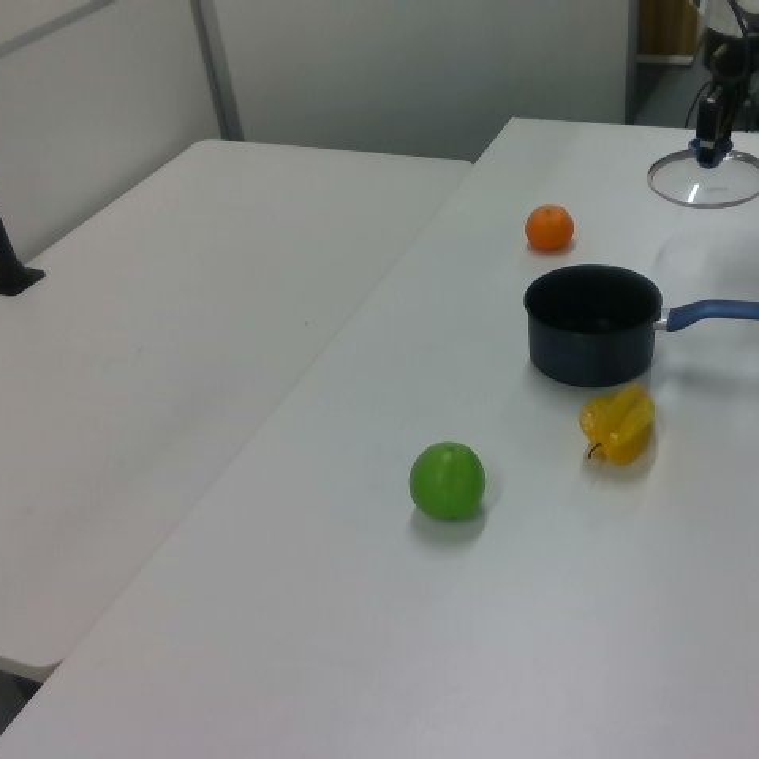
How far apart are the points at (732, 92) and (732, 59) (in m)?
0.054
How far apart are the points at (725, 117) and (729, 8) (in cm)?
14.6
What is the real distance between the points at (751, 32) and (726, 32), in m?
0.030
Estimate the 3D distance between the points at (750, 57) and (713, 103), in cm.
6.9
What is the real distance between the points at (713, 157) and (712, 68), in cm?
12.2
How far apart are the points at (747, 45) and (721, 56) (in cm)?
3.3
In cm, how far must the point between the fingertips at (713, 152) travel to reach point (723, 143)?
2.9
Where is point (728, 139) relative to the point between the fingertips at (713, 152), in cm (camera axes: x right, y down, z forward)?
2.2, -2.0, 0.9
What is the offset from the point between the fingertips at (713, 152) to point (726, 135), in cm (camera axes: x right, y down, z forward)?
1.9, -2.6, 0.6
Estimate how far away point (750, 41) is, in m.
1.215
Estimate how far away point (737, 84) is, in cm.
127.8
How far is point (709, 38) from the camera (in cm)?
123.0
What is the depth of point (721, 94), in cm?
124.6
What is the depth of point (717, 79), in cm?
124.3
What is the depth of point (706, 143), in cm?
129.7
